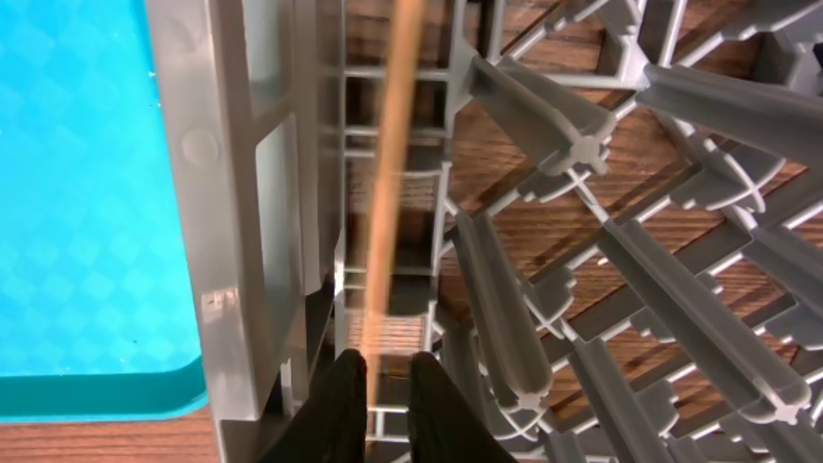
For the fingers to line up with the teal tray at x=70, y=321, the hand should shift 142 millimetres left.
Only counting the approach direction, the teal tray at x=70, y=321 is forward of the fingertip plane by 90 millimetres.
